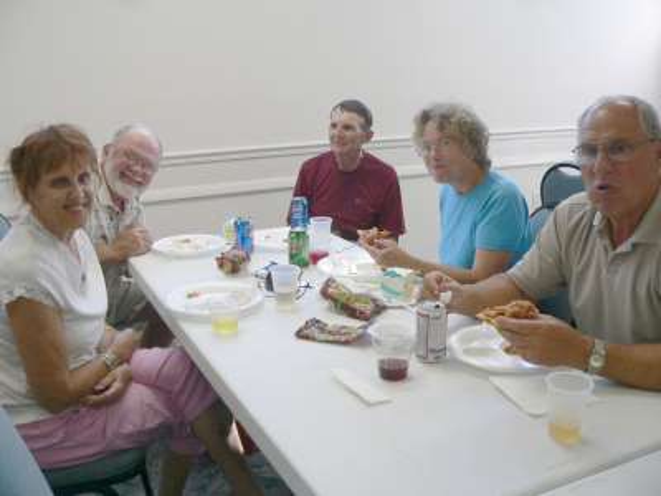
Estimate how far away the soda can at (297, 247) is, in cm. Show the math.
Opposite edges: (298, 227), (299, 267)
Actual span: about 13.6 cm
Span in the image = sqrt((299 - 298)^2 + (267 - 227)^2) = 40 px
Focal length: about 690 px
Depth = focal length * actual span / span in the image = 690 * 13.6 / 40 = 234.6 cm
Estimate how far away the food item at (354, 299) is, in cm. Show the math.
Opposite edges: (320, 288), (378, 314)
Actual span: about 17.7 cm
Span in the image = sqrt((378 - 320)^2 + (314 - 288)^2) = 64 px
Depth = focal length * actual span / span in the image = 690 * 17.7 / 64 = 190.8 cm
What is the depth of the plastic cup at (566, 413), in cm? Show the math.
Opposite edges: (570, 370), (569, 446)
Actual span: about 13.3 cm
Span in the image = sqrt((570 - 569)^2 + (446 - 370)^2) = 76 px
Depth = focal length * actual span / span in the image = 690 * 13.3 / 76 = 120.8 cm
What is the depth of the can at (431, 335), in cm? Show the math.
Opposite edges: (431, 301), (430, 363)
Actual span: about 14.1 cm
Span in the image = sqrt((431 - 430)^2 + (363 - 301)^2) = 62 px
Depth = focal length * actual span / span in the image = 690 * 14.1 / 62 = 156.9 cm
